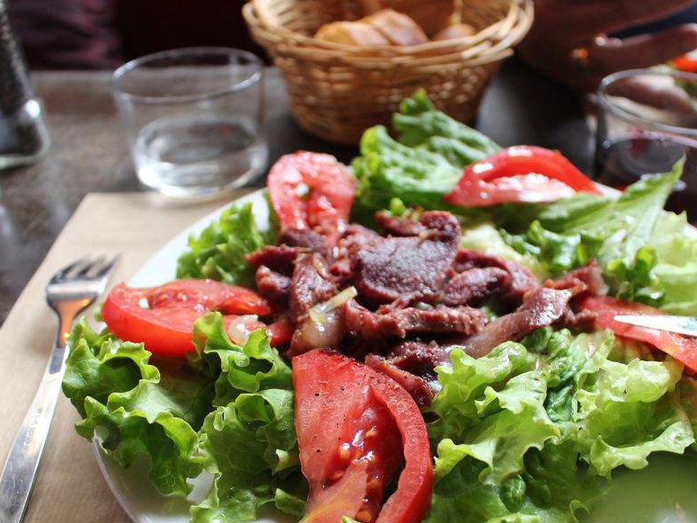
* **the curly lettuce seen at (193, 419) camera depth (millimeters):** 353
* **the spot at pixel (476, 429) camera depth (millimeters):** 337
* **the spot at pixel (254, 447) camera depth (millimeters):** 342
